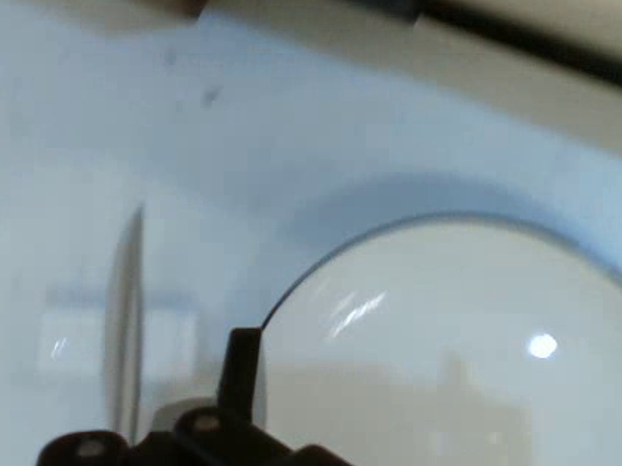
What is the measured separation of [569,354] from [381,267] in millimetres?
82

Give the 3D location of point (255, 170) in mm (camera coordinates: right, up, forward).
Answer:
(-25, 28, 403)

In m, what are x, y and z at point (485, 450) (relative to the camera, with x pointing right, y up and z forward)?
(0.071, -0.089, 0.372)

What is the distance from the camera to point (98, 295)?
40.9 centimetres

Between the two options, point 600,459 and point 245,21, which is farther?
point 245,21

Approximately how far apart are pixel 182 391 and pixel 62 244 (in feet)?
0.29

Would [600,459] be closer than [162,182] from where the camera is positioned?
Yes

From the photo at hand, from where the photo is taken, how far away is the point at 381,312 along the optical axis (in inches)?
14.58

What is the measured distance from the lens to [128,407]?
39.9 centimetres

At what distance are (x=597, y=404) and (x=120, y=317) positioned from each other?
20.6 centimetres

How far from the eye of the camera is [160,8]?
1.357ft

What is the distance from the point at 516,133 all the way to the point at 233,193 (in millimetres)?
127

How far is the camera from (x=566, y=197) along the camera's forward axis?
0.38m

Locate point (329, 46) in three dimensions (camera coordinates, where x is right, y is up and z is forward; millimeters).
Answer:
(8, 85, 403)

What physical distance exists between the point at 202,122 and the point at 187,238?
5.4 centimetres

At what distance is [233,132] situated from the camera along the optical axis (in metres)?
0.41

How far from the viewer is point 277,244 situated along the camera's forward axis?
398 mm

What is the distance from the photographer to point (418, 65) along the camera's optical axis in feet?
1.30

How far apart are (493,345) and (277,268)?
0.10 m

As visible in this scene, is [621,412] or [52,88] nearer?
[621,412]

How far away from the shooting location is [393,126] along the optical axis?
39.5 centimetres
